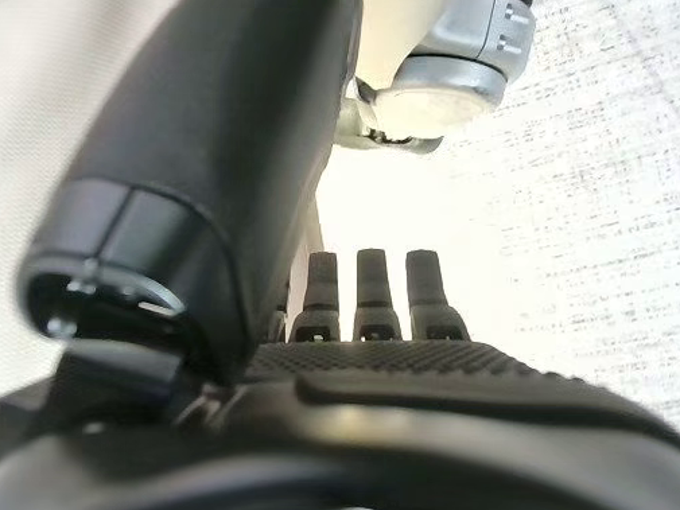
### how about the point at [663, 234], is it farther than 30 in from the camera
no

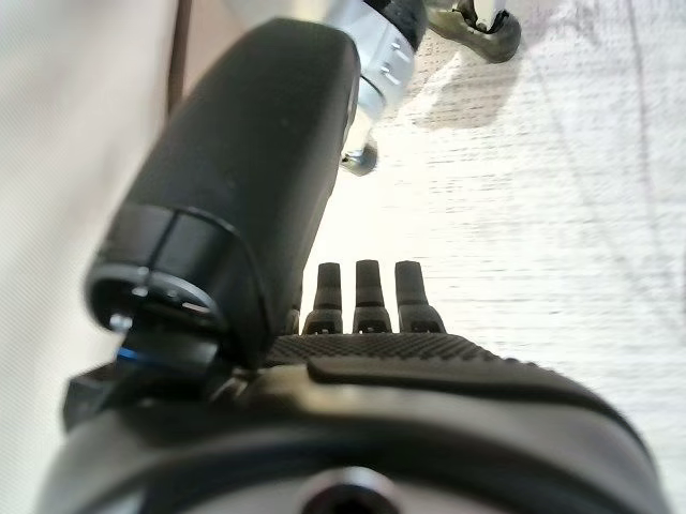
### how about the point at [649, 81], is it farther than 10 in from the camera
yes

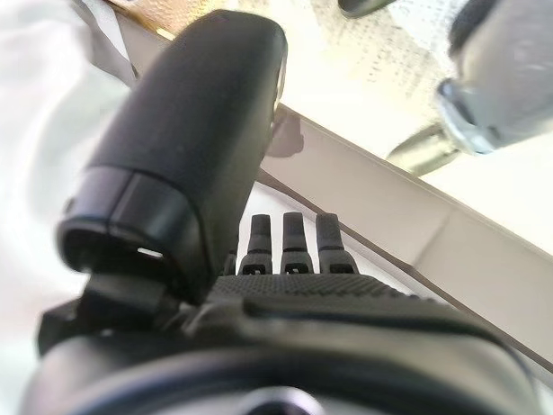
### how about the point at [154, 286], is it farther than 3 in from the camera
no

